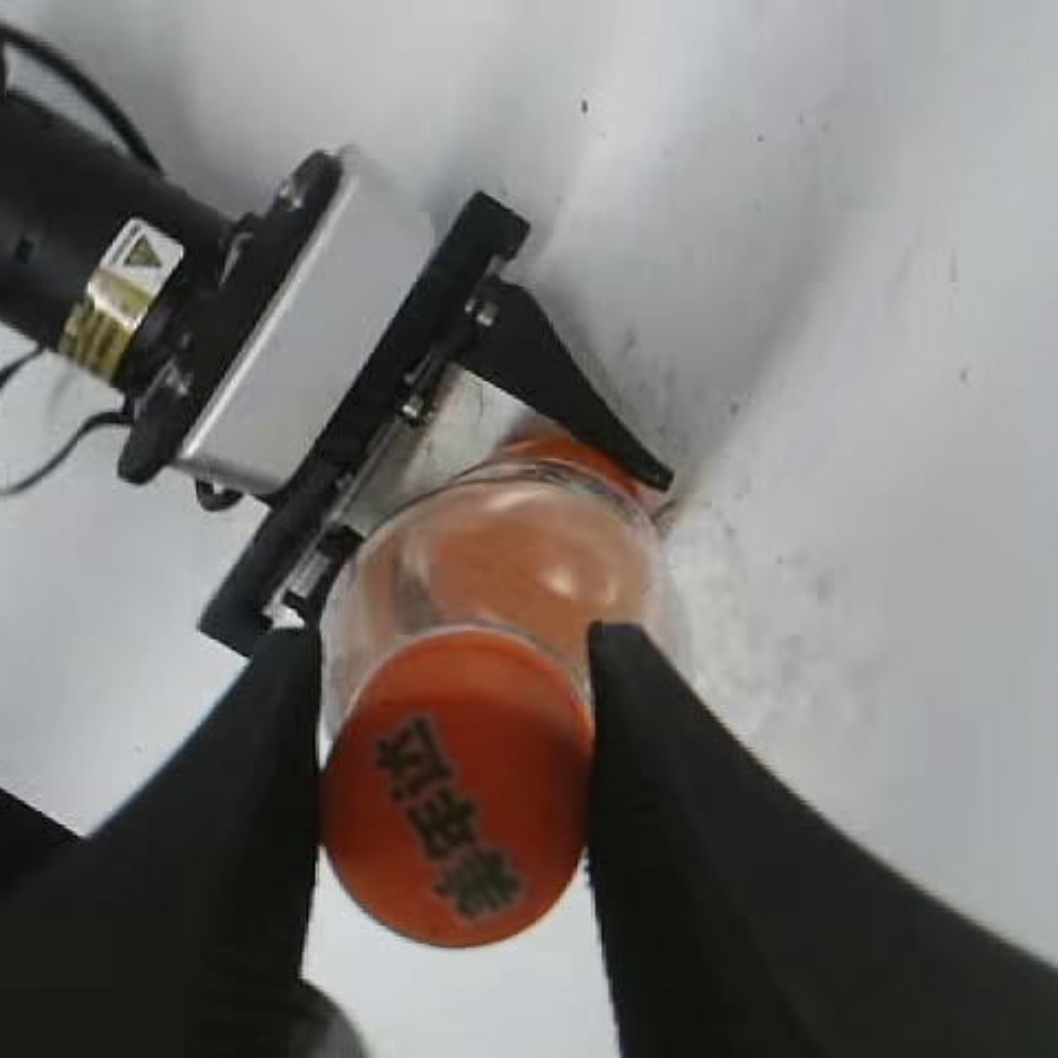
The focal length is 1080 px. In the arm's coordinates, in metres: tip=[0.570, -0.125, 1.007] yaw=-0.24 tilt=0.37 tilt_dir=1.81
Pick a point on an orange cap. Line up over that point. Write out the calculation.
Orange cap: pixel (463, 812)
Going straight down, the gripper lands at: (459, 716)
Error right in the image ≈ 0.004 m
Error up in the image ≈ -0.003 m
Image right, in the arm's axes = (cos(yaw), sin(yaw)) = (cos(-0.24), sin(-0.24)) = (0.971, -0.238)
Image up, in the arm's axes = (-sin(yaw), cos(yaw)) = (0.238, 0.971)
Move = error right * image right + error up * image up = 0.004 * (0.971, -0.238) + (-0.003) * (0.238, 0.971) = (0.003, -0.004) m
Target = tip + move = (0.570, -0.125) + (0.003, -0.004) = (0.573, -0.129) m
Length of the move = sqrt(0.003^2 + (-0.004)^2) = 0.005 m
Already lined up (within 0.02 m)? 0.005 < 0.02, so yes
